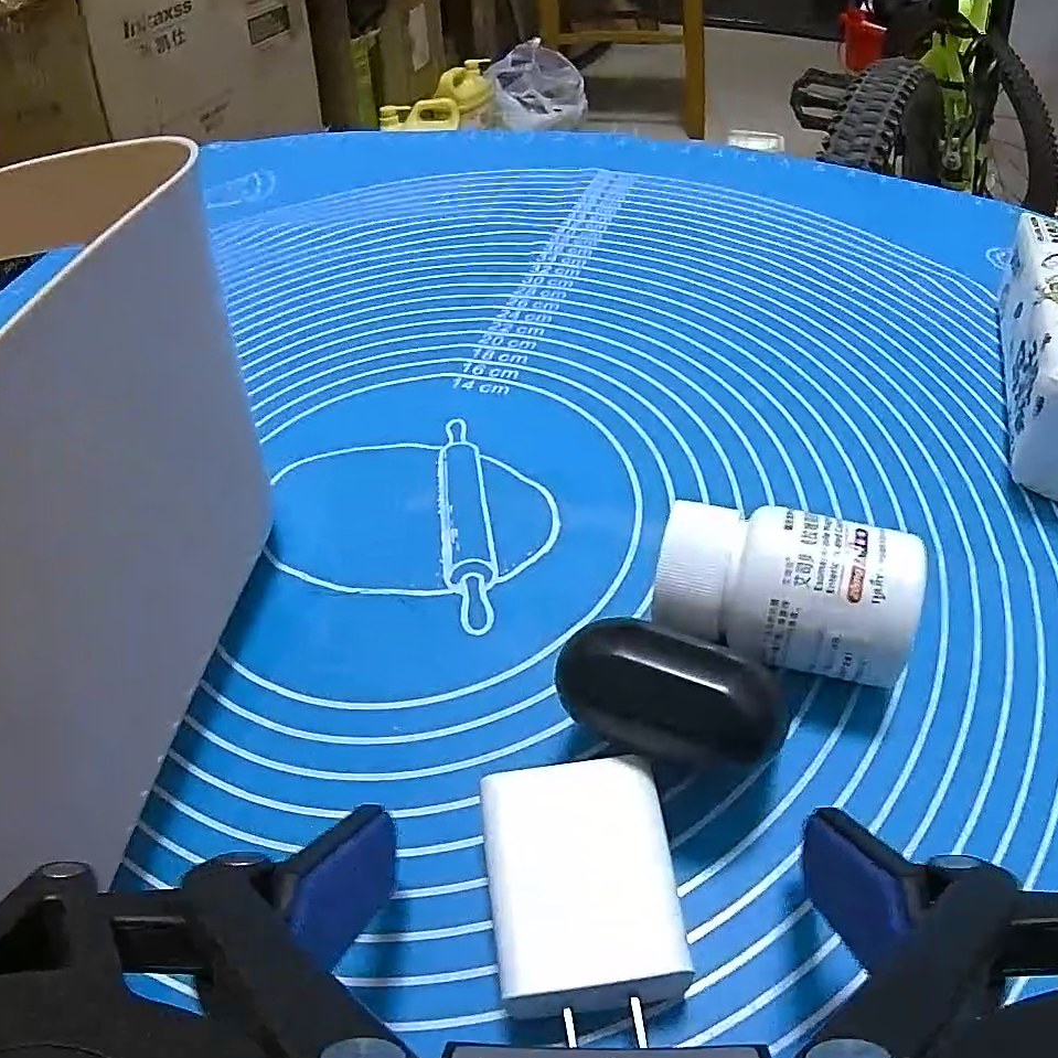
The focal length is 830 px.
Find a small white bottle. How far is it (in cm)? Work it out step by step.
Position in the image: (797, 590)
Opposite edges: (657, 563), (919, 615)
Span in pixels = sqrt((919 - 657)^2 + (615 - 563)^2) = 267 px
Actual span: about 5.9 cm
Distance from the camera = focal length * actual span / span in pixels = 830 * 5.9 / 267 = 18.3 cm
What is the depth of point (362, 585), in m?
0.217
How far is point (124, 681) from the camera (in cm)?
15.2
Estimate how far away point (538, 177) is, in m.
0.390
